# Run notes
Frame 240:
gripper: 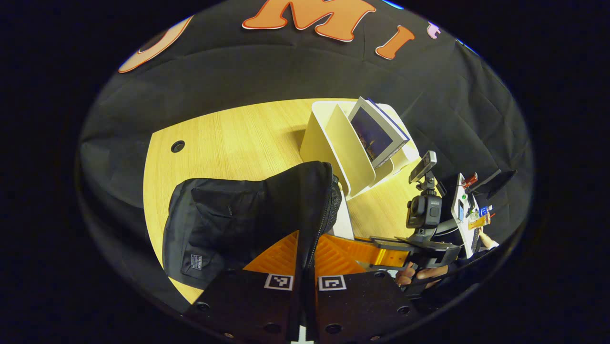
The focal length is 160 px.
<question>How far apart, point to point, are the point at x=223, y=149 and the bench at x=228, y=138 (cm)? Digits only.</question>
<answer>5.0</answer>
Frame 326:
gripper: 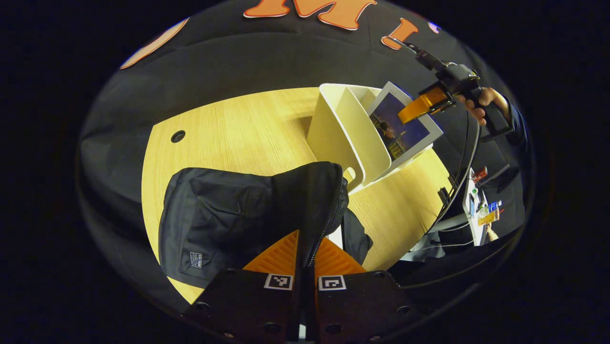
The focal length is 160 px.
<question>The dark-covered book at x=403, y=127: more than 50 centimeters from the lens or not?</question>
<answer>No</answer>
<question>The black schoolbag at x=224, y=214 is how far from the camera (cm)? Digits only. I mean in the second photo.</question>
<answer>28.6</answer>
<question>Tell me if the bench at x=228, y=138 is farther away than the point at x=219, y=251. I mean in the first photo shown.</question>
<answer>Yes</answer>
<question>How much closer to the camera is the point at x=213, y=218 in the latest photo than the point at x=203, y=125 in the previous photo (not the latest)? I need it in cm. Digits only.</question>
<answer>18.0</answer>
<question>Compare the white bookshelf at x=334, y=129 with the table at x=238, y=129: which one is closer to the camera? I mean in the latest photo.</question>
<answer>white bookshelf</answer>
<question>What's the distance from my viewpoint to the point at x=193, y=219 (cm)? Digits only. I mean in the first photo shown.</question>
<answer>26.4</answer>
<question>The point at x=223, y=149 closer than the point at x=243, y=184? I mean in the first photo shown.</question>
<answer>No</answer>
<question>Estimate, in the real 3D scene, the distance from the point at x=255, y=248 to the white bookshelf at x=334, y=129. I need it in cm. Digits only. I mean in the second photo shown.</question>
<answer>31.6</answer>
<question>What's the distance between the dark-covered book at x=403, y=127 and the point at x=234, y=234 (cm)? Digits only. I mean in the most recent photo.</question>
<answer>42.7</answer>
